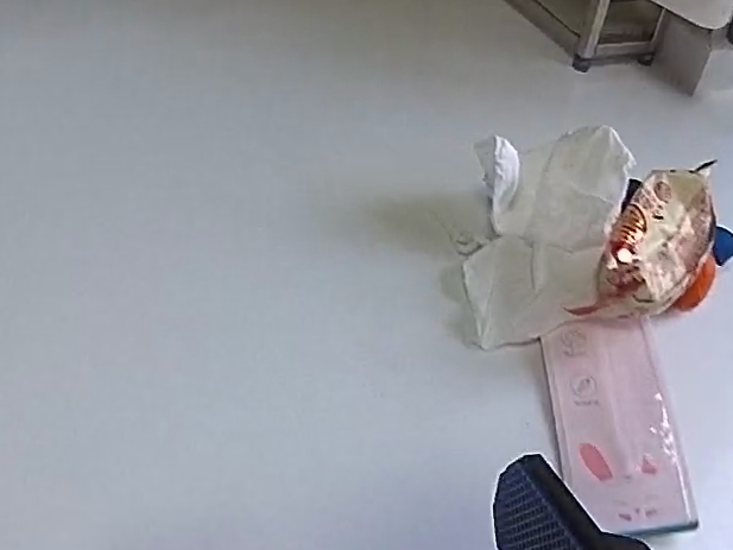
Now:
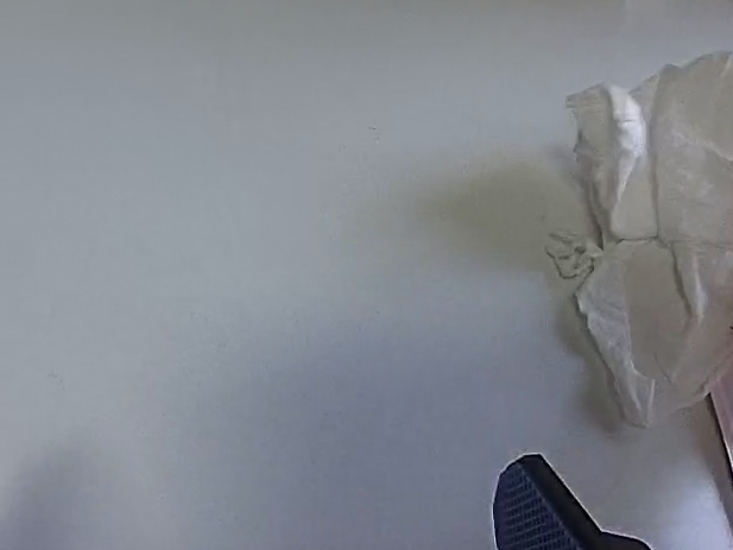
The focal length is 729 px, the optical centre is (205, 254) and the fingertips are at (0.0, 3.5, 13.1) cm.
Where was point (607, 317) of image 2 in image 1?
[478, 280]
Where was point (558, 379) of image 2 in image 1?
[439, 316]
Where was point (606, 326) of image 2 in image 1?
[476, 285]
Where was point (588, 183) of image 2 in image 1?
[490, 202]
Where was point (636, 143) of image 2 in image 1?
[510, 174]
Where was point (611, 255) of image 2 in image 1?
[491, 244]
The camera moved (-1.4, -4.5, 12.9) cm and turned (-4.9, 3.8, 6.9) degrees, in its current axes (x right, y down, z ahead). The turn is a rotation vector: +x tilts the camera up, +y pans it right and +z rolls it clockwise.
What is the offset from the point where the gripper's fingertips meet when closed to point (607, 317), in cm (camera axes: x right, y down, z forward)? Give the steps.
In image 1: (478, 280)
Lens distortion: too large to triangulate
Depth by eye: about 18.0 cm
Right of the camera: about 11.2 cm
Down from the camera: about 1.8 cm
From the fingertips = (right, down, depth) - fingertips = (11.2, 1.8, 18.0) - (0.0, 3.5, 13.1) = (11.2, -1.7, 4.9) cm
Between the fingers? no
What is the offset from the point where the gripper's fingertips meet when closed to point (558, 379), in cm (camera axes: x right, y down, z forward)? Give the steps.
In image 1: (439, 316)
Lens distortion: too large to triangulate
Depth by eye: about 17.3 cm
Right of the camera: about 9.3 cm
Down from the camera: about 3.3 cm
From the fingertips = (right, down, depth) - fingertips = (9.3, 3.3, 17.3) - (0.0, 3.5, 13.1) = (9.3, -0.2, 4.2) cm
Between the fingers? no
